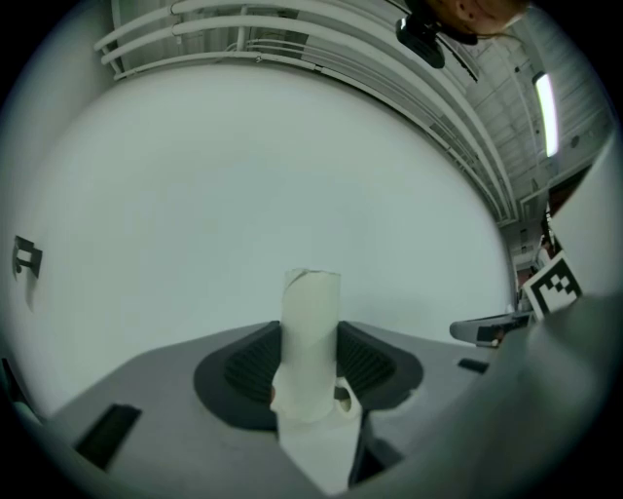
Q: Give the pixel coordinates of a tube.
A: (309, 310)
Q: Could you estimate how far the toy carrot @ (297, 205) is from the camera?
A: Not found
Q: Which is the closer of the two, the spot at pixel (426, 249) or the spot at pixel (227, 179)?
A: The spot at pixel (227, 179)
